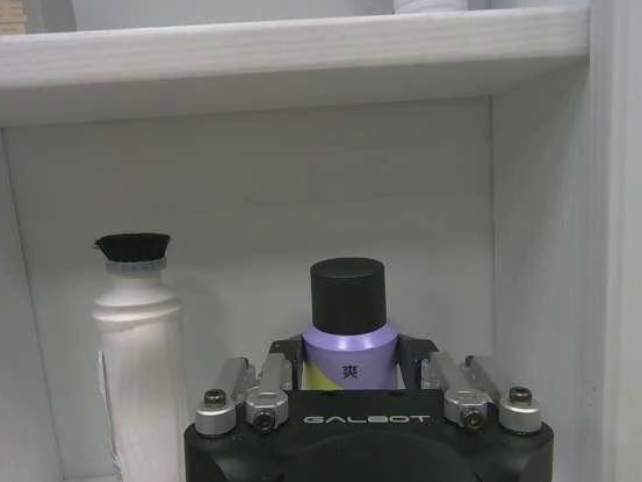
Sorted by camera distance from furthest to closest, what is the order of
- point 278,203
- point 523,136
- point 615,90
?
1. point 278,203
2. point 523,136
3. point 615,90

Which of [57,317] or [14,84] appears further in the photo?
[57,317]

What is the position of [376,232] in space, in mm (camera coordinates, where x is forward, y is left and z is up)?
(267, -32, 5)

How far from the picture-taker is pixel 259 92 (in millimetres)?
198

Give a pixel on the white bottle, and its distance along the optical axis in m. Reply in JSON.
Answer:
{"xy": [142, 367], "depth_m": 0.203}

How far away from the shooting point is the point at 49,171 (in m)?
0.252

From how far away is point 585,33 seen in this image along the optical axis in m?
0.160

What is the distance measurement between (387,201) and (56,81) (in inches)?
6.69

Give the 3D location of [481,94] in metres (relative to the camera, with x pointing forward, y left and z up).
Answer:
(0.245, -0.086, 0.079)

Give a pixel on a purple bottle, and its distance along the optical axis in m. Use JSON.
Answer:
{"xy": [348, 332], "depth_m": 0.206}

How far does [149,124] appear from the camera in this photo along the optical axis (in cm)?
25.2

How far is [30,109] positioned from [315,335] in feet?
0.523

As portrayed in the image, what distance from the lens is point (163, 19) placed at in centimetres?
24.3

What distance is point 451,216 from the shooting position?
10.48 inches

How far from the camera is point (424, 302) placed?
274 mm

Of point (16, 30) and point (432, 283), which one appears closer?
point (16, 30)

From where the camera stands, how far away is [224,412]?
0.435ft

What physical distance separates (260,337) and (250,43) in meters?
0.171

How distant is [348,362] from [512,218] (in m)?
0.117
